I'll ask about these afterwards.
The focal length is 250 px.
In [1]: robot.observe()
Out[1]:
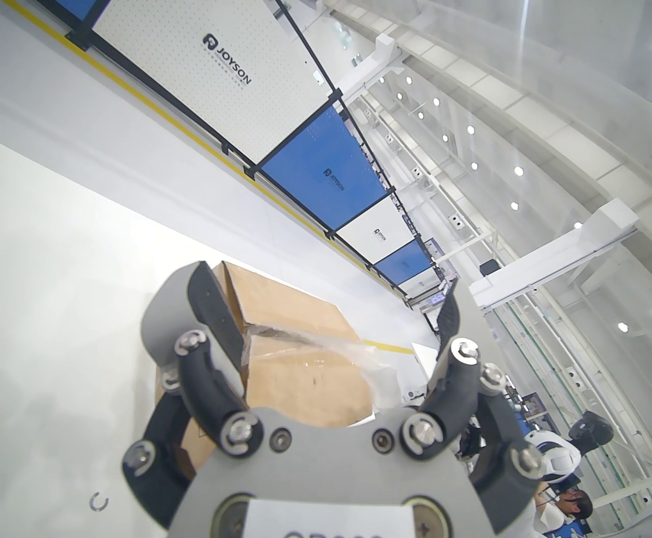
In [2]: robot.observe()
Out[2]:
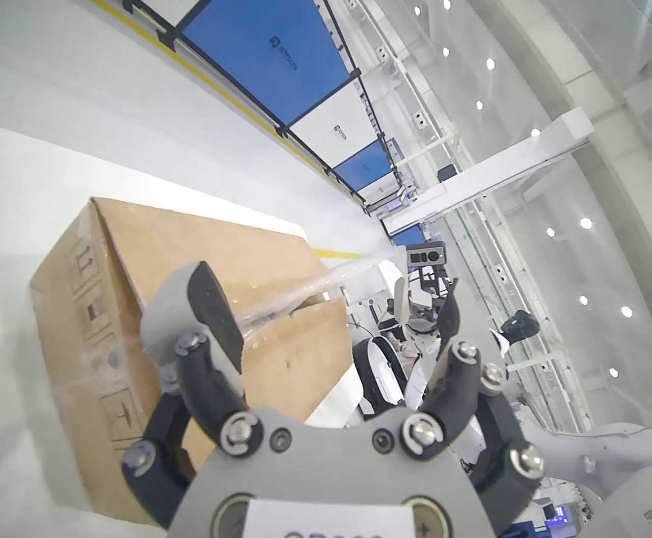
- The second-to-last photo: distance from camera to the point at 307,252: 2.8 meters
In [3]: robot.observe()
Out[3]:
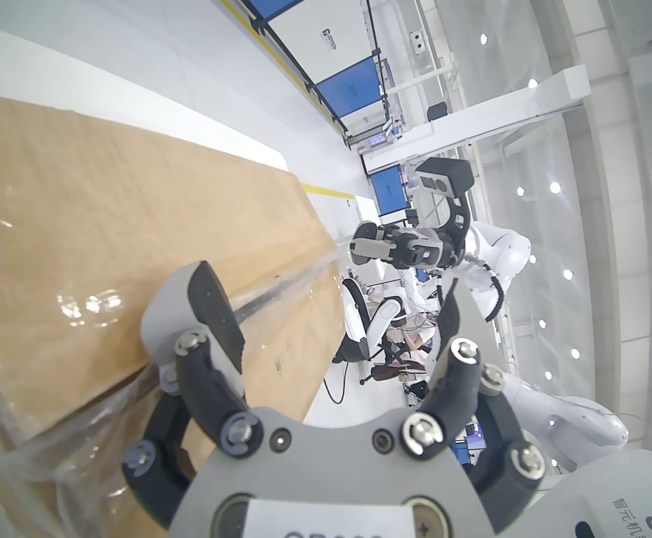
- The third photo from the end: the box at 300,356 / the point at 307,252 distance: 2.5 meters
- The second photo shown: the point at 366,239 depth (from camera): 4.8 meters
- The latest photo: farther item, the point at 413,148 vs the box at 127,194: the point at 413,148
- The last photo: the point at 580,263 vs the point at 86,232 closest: the point at 86,232
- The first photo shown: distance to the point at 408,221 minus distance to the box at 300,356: 3.6 meters
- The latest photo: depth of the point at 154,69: 1.1 meters
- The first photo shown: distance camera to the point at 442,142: 6.4 meters
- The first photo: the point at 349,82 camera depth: 5.2 meters
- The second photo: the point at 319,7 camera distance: 1.9 meters
